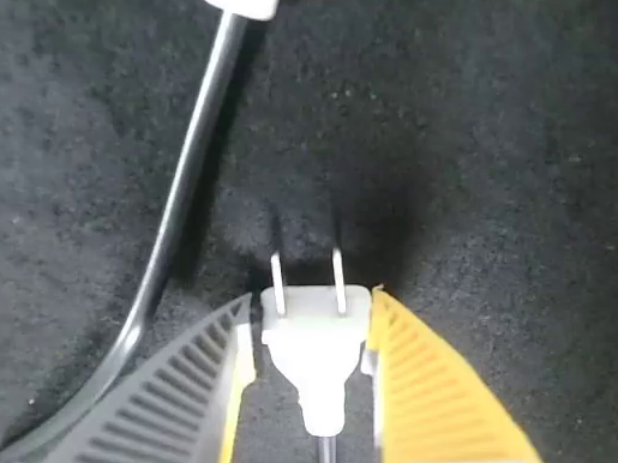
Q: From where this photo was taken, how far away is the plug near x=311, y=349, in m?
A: 0.112
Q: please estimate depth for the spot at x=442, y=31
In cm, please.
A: 9.9
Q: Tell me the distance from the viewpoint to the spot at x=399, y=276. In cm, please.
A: 12.1
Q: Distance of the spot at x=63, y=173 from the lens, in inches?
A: 4.3
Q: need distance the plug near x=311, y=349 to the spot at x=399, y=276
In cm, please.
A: 2.6
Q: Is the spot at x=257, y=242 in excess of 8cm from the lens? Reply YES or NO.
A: YES
